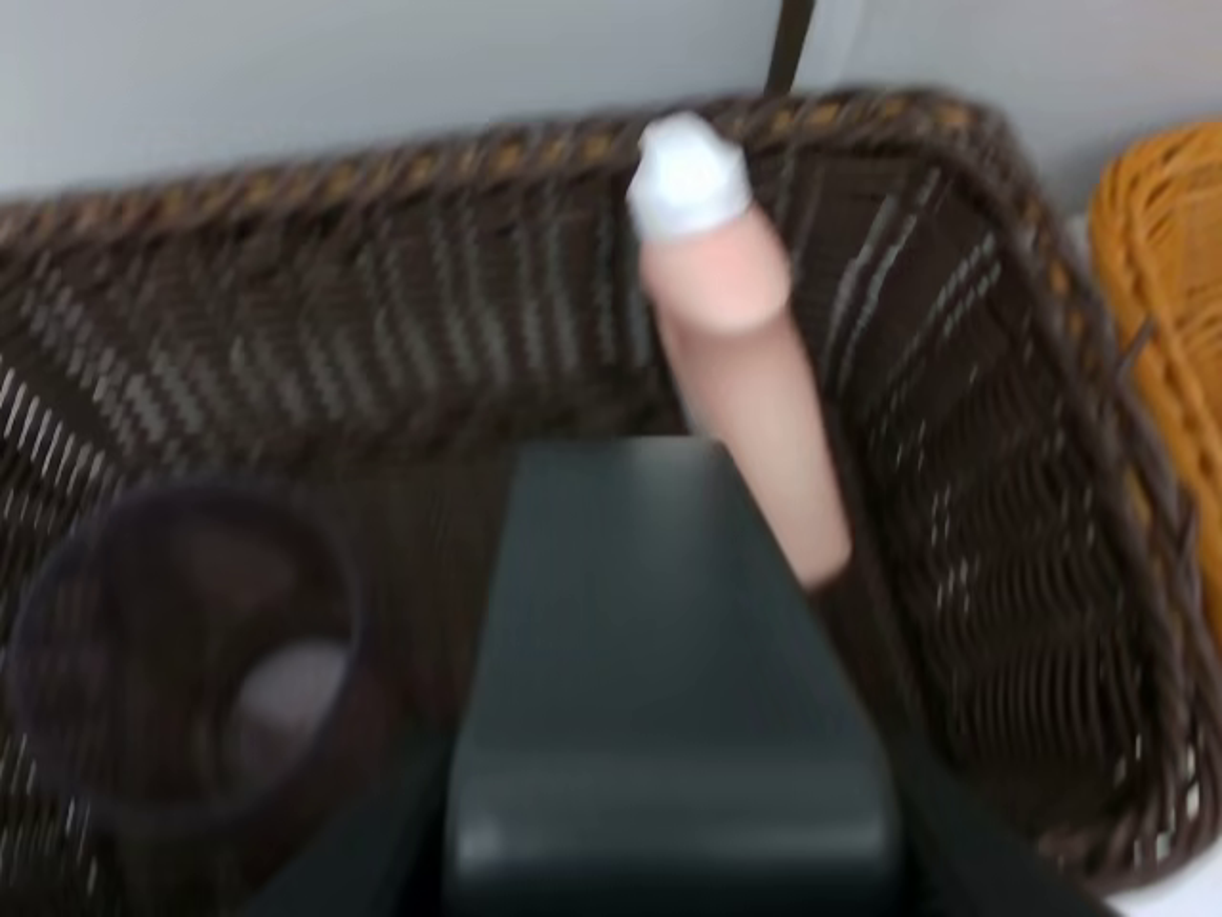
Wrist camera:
[INFO] the bottle estimated length: 134 millimeters
[INFO] the bottle width (real): 35 millimeters
[INFO] Euclidean the bottle at (x=715, y=266)–the mauve cup at (x=197, y=696): 190 millimeters
